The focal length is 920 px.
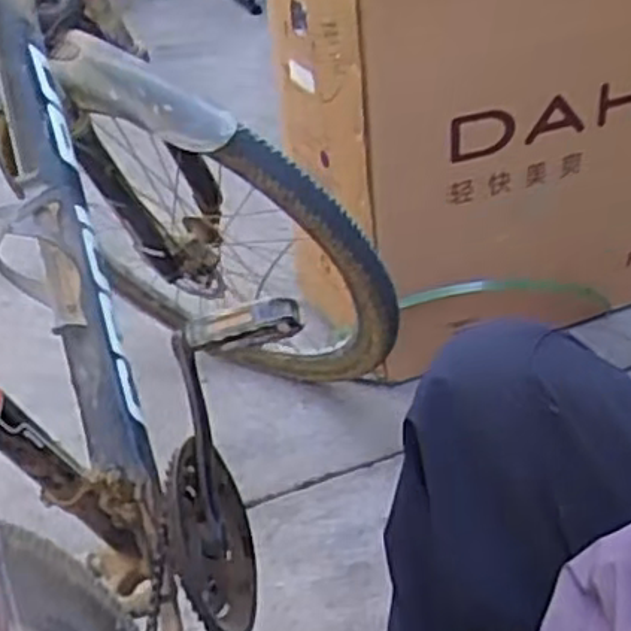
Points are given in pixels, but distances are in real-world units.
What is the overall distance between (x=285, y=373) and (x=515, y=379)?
3.308 ft

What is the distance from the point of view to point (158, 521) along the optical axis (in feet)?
2.440

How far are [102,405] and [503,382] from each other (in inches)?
15.50

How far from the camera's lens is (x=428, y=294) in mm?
1447

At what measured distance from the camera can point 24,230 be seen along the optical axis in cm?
76.7

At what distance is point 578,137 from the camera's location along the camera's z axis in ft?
4.683

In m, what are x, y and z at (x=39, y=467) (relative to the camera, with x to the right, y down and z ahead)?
(-0.204, 0.113, 0.673)

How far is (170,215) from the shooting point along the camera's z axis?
1.383m

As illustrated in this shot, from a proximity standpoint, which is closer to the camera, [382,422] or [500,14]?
[500,14]

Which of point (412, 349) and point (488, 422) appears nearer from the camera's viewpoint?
point (488, 422)

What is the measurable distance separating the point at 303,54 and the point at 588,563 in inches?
41.93

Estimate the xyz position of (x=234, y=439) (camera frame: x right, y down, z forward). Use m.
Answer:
(-0.127, 0.195, 1.434)

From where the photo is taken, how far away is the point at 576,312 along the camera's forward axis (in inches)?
64.12

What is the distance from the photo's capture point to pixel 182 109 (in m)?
1.032

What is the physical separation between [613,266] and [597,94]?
1.121ft

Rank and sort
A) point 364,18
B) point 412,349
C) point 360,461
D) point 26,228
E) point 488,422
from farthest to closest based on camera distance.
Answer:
point 412,349
point 360,461
point 364,18
point 26,228
point 488,422

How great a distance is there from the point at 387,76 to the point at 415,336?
1.421 ft

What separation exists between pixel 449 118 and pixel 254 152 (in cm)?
39.1

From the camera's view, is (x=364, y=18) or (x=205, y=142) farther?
(x=364, y=18)

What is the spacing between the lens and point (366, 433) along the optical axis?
1449mm

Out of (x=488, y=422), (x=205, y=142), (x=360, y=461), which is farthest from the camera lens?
(x=360, y=461)

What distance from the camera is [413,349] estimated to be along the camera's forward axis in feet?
5.008

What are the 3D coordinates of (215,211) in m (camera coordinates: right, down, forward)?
(-0.148, -0.153, 1.359)
